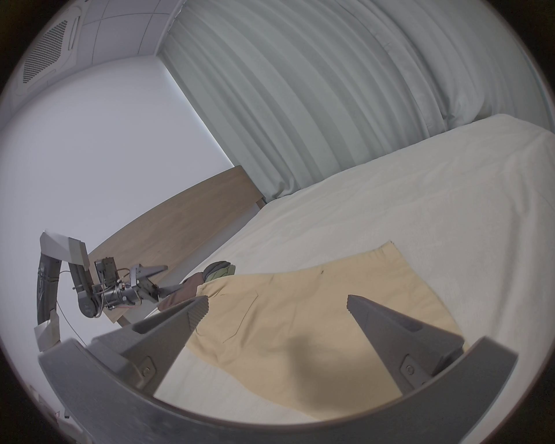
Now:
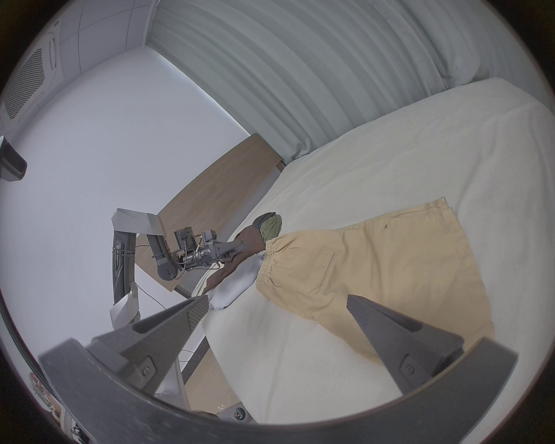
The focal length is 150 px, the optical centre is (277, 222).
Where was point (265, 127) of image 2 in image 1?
[248, 160]
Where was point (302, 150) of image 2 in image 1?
[285, 190]
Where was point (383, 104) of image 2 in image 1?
[375, 145]
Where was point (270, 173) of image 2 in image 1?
[247, 210]
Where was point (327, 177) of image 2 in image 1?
[298, 227]
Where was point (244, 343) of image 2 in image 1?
out of view
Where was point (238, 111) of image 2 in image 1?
[224, 140]
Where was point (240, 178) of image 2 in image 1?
[212, 211]
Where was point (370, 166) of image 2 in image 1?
[353, 220]
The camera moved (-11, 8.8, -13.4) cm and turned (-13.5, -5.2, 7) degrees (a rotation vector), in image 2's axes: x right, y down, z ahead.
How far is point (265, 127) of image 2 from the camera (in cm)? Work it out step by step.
In image 1: (248, 160)
Lens distortion: too large to triangulate
Estimated depth ~ 125.3 cm
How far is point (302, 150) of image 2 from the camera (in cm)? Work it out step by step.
In image 1: (285, 190)
Lens distortion: small
Corrected for the turn = (285, 190) rotated by (13.5, 5.2, -7) degrees = (293, 148)
Parallax in x = 293 - 302 = -9 px, too small to triangulate
Estimated depth ~ 132.1 cm
